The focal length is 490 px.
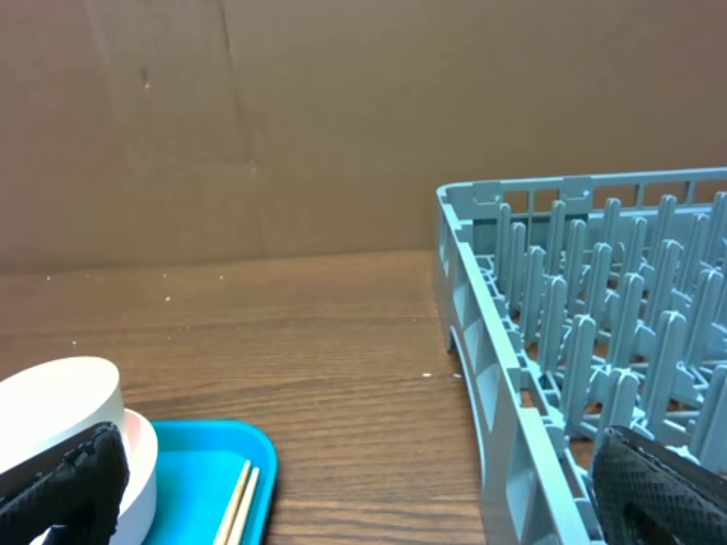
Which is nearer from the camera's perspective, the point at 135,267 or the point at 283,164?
the point at 283,164

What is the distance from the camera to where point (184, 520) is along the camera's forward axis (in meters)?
0.30

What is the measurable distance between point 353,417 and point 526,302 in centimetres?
17.3

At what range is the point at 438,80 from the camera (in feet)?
1.82

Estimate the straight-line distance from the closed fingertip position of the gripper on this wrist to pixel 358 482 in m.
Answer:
0.25

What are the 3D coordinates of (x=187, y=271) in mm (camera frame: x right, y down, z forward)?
(-229, -1, 636)

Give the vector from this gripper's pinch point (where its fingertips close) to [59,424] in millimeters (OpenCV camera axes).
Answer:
(-154, 43, 153)

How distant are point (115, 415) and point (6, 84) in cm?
49.5

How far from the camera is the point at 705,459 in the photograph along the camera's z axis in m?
0.28

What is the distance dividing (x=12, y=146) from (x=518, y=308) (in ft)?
2.03

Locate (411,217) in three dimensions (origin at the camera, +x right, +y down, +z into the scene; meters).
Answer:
(0.061, -0.071, 0.629)

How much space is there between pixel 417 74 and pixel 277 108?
0.16 metres

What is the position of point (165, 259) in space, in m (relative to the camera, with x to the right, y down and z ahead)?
(-0.266, -0.017, 0.657)

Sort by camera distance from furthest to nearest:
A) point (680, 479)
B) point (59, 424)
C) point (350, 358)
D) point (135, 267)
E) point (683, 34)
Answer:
point (135, 267) → point (683, 34) → point (350, 358) → point (59, 424) → point (680, 479)

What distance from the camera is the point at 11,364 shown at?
46.8cm

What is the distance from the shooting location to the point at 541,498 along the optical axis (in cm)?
19.2

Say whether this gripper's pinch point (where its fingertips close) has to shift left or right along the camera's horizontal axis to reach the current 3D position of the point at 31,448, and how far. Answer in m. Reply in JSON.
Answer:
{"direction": "left", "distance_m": 0.163}

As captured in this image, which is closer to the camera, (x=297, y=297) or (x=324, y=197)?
(x=297, y=297)

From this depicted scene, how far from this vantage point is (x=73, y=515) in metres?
0.08

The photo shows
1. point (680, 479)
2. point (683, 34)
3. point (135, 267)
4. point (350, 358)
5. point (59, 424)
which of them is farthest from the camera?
point (135, 267)

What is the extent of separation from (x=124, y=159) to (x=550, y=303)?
51.6 centimetres

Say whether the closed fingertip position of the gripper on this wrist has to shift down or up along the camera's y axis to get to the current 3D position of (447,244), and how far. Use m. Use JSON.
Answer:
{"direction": "up", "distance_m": 0.060}

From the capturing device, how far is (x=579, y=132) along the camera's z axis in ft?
1.91

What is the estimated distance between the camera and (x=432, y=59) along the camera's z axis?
0.54m

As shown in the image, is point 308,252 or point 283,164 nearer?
point 283,164

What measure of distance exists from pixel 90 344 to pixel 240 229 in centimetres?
22.7

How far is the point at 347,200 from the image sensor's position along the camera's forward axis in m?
0.62
